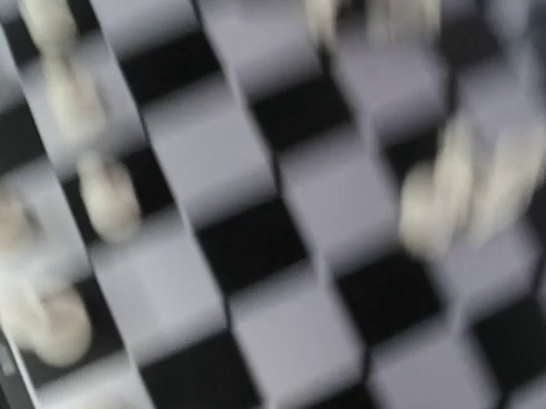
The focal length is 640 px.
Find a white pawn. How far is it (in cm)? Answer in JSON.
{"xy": [106, 183], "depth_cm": 19.6}
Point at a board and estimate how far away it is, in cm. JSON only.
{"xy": [322, 385], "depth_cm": 19.2}
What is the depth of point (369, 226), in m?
0.201
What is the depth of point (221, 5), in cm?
21.1
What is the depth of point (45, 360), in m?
0.184
